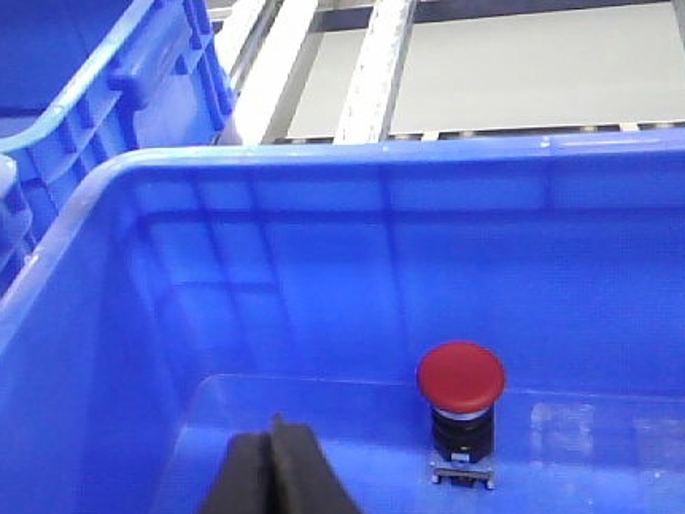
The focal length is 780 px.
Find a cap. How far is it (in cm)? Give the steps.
Pixel: (461, 376)
Edges: (417, 377), (504, 377)
Apparent size = 504 - 417 = 87 px
True size ~ 3.8 cm
Distance = focal length * true size / apparent size = 780 * 3.8 / 87 = 34.1 cm
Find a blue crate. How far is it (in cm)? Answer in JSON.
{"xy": [65, 54], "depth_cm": 74.3}
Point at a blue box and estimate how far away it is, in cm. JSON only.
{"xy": [218, 288], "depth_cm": 43.1}
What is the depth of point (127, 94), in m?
0.513
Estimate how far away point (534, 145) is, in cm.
32.8
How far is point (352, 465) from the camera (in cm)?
42.2
